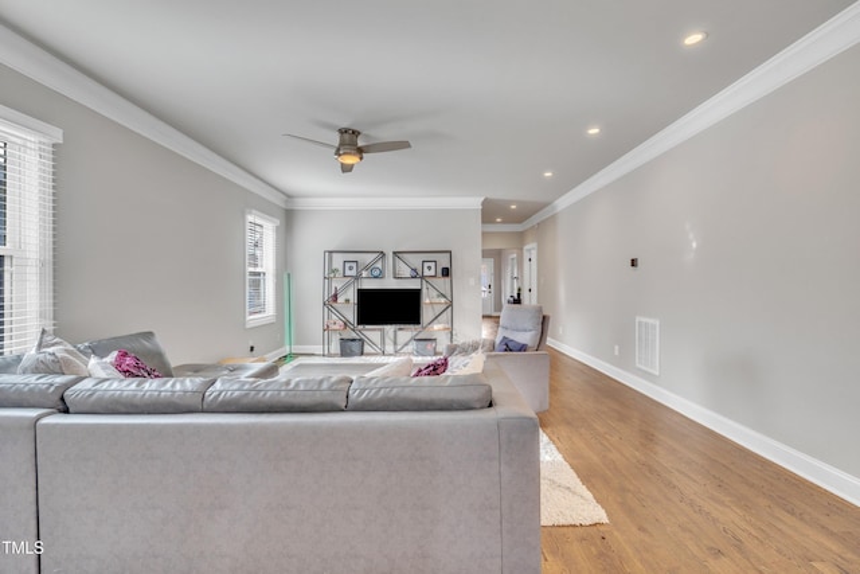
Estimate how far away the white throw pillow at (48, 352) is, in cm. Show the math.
Edge pixels: (17, 368), (89, 371)
True span ~ 34.0 cm
Apparent span = sqrt((89 - 17)**2 + (371 - 368)**2) = 72 px
Focal length ~ 400 px
Distance from the camera = focal length * true span / apparent span = 400 * 34.0 / 72 = 188.9 cm
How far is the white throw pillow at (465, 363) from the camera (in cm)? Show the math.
Edge pixels: (447, 365), (485, 361)
True span ~ 19.6 cm
Apparent span = sqrt((485 - 447)**2 + (365 - 361)**2) = 38 px
Distance from the camera = focal length * true span / apparent span = 400 * 19.6 / 38 = 206.3 cm
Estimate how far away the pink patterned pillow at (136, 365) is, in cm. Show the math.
Edge pixels: (117, 350), (155, 378)
True span ~ 26.5 cm
Apparent span = sqrt((155 - 117)**2 + (378 - 350)**2) = 47 px
Distance from the camera = focal length * true span / apparent span = 400 * 26.5 / 47 = 225.5 cm
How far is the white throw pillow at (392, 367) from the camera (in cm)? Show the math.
Edge pixels: (364, 375), (410, 375)
True span ~ 24.5 cm
Apparent span = 410 - 364 = 46 px
Distance from the camera = focal length * true span / apparent span = 400 * 24.5 / 46 = 213.0 cm
